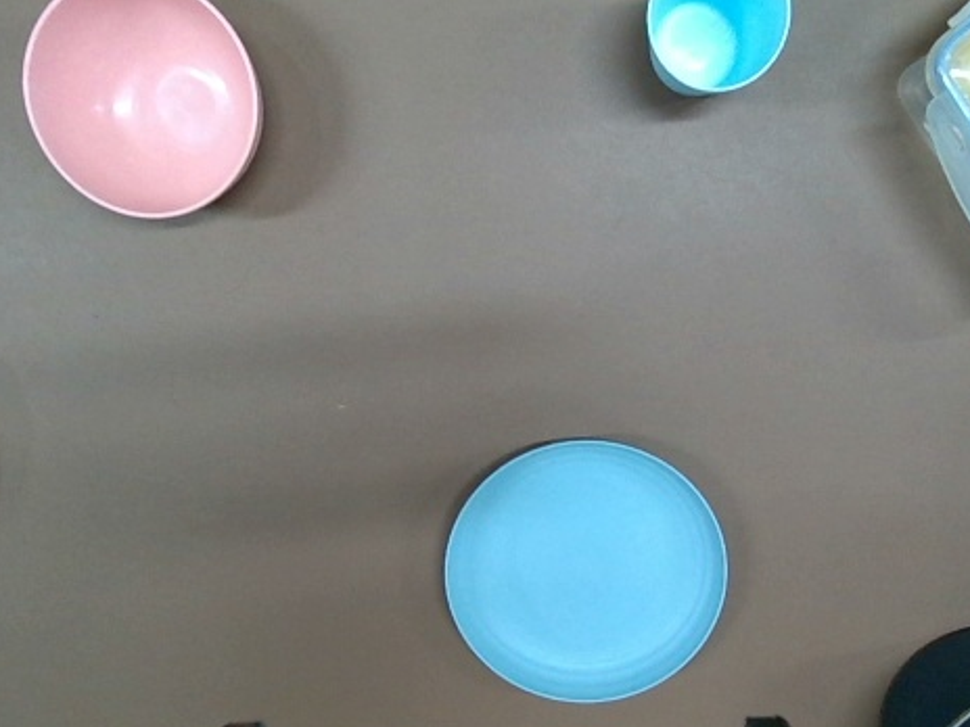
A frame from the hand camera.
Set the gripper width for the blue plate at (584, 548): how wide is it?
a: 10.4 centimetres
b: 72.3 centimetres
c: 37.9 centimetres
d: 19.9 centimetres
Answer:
d
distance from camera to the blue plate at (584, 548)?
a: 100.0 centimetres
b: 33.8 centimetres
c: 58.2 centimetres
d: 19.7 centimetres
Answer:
c
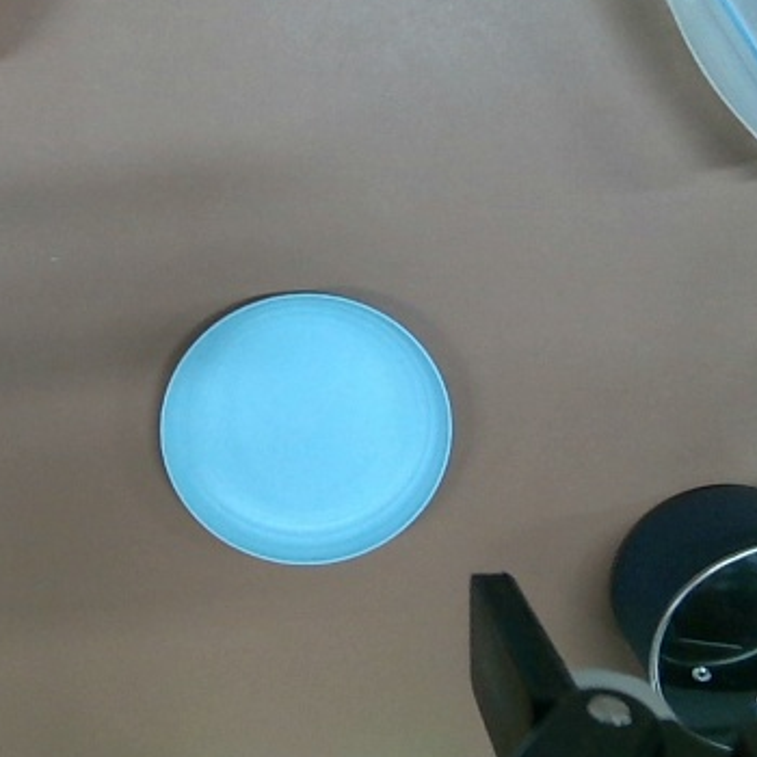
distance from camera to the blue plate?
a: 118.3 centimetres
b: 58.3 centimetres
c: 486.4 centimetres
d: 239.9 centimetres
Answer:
b
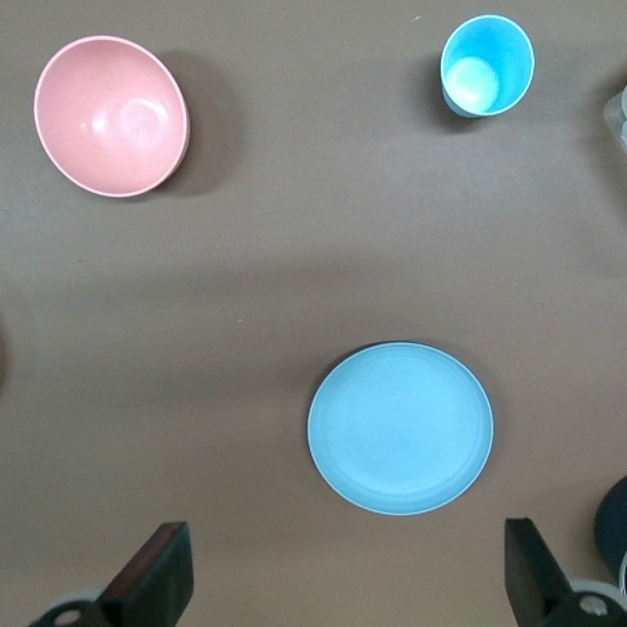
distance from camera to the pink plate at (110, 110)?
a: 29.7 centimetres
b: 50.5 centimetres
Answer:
b
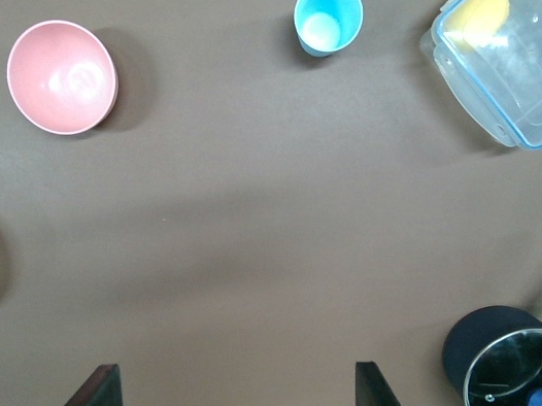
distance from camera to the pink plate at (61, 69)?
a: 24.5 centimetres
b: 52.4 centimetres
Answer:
b
